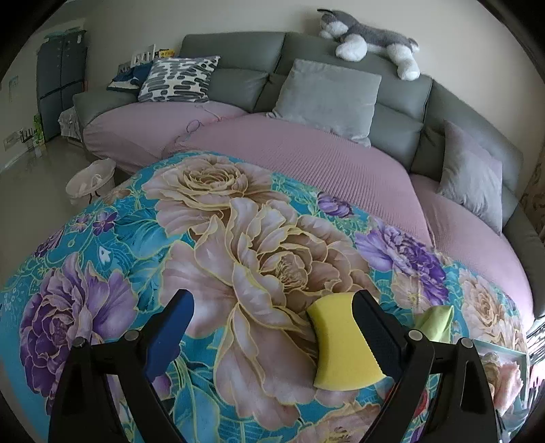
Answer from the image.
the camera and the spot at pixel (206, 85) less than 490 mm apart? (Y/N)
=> N
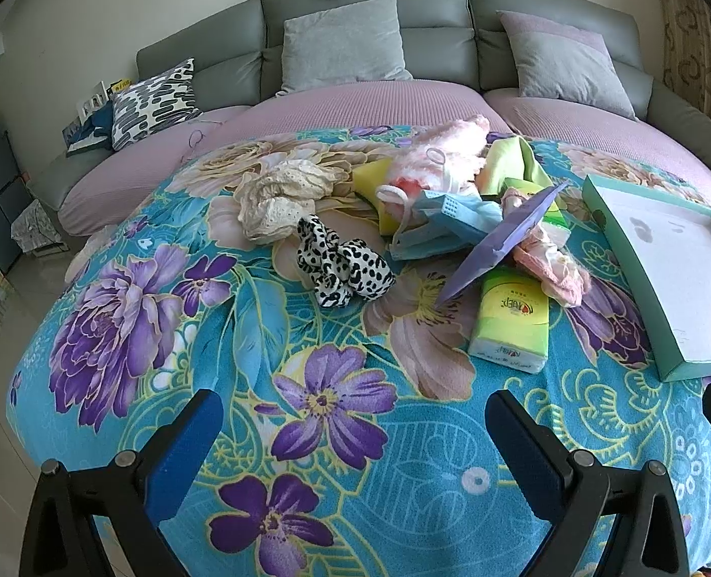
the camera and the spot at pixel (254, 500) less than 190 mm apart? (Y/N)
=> Y
